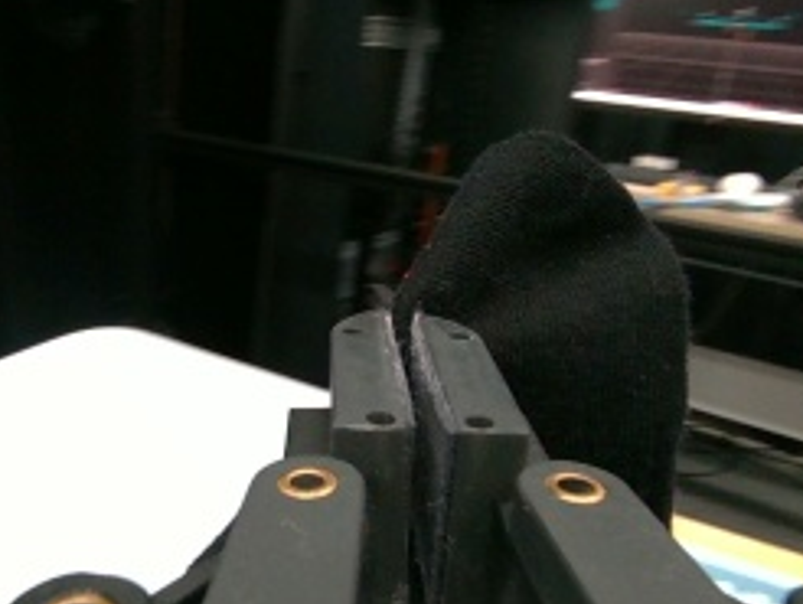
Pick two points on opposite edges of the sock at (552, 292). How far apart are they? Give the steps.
Real span: about 5.9 cm
Edges: (446, 212), (683, 391)
Span in pixels = sqrt((683 - 446)^2 + (391 - 212)^2) = 297 px
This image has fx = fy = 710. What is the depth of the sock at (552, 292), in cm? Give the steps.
Distance from the camera = focal length * real span / span in pixels = 710 * 5.9 / 297 = 14.1 cm
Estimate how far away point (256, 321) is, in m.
1.64
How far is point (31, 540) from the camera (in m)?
0.37
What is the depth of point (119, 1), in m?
1.43
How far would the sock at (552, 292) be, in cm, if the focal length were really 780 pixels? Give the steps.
Distance from the camera = focal length * real span / span in pixels = 780 * 5.9 / 297 = 15.5 cm
